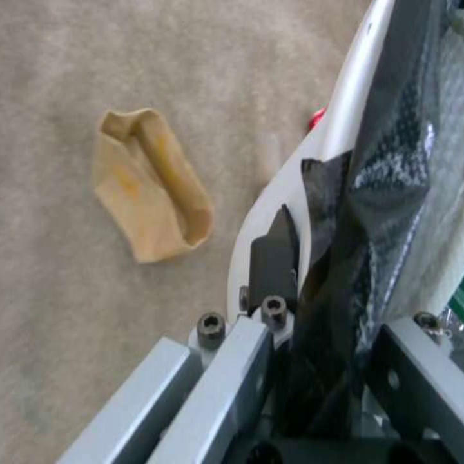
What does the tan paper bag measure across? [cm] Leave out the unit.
13.0
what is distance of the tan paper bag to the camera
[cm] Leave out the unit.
43.7
